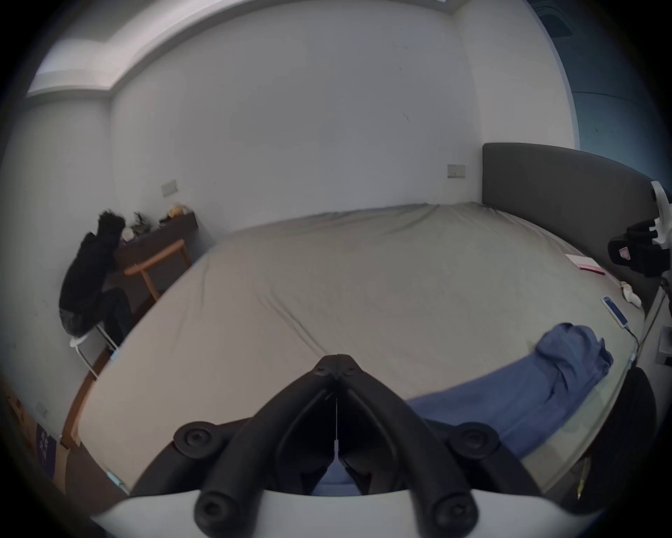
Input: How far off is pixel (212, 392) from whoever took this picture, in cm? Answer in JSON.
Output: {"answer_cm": 28.6}
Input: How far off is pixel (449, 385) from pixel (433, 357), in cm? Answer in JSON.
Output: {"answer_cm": 6.3}
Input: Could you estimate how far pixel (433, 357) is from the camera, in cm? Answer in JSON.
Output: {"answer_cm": 31.2}
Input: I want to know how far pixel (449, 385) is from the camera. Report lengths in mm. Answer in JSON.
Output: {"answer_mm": 257}
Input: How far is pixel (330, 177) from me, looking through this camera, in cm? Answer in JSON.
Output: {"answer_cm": 121.8}
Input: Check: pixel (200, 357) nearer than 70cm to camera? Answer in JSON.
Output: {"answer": true}
